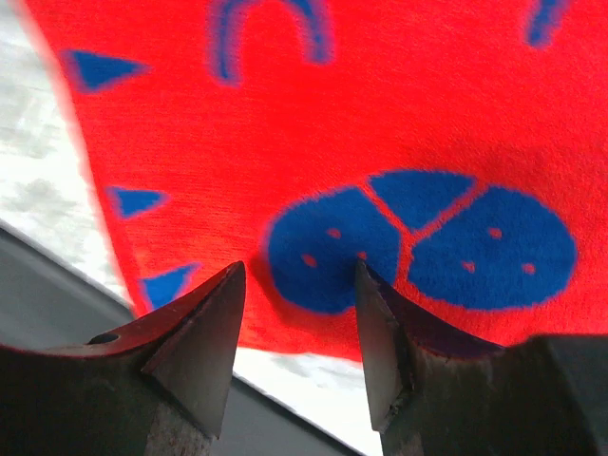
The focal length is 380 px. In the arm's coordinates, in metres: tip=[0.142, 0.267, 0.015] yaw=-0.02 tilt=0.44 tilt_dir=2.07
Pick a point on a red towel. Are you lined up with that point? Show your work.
Red towel: at (298, 138)
Where the gripper would land: (302, 263)
Offset right in the picture: about 0.000 m
Offset up in the picture: about 0.052 m
Picture right, in the arm's axes = (cos(yaw), sin(yaw)) = (cos(-0.02), sin(-0.02)) = (1.000, -0.020)
Picture up, in the arm's axes = (-sin(yaw), cos(yaw)) = (0.020, 1.000)
Move = offset right * picture right + offset up * picture up = 0.000 * (1.000, -0.020) + 0.052 * (0.020, 1.000) = (0.001, 0.052) m
Target = tip + move = (0.142, 0.267) + (0.001, 0.052) = (0.143, 0.319) m
Distance to move = sqrt(0.001^2 + 0.052^2) = 0.052 m
Lined up (within 0.02 m)? 0.052 >= 0.02, so no
